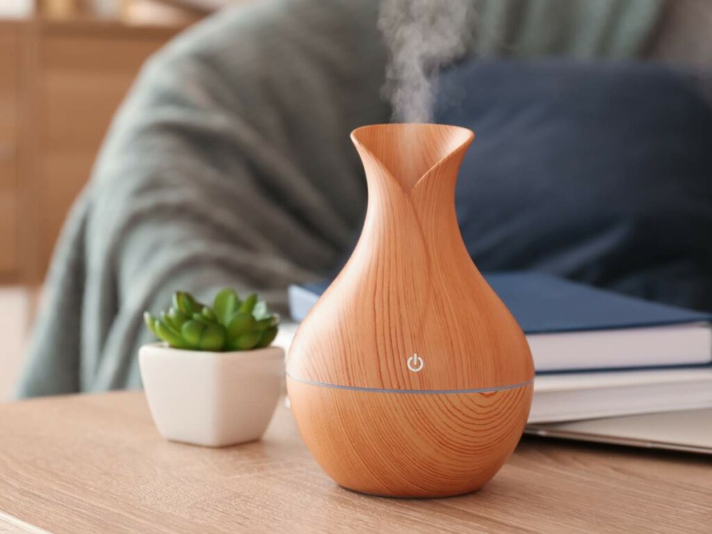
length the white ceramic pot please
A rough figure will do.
About 6 cm
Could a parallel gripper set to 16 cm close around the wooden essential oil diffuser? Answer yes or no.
Yes
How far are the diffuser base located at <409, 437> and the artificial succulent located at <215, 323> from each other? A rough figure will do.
About 16 cm
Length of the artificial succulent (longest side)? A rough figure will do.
About 6 cm
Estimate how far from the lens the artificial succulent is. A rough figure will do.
About 71 cm
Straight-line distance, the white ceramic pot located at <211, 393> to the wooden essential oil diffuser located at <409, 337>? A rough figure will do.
About 15 cm
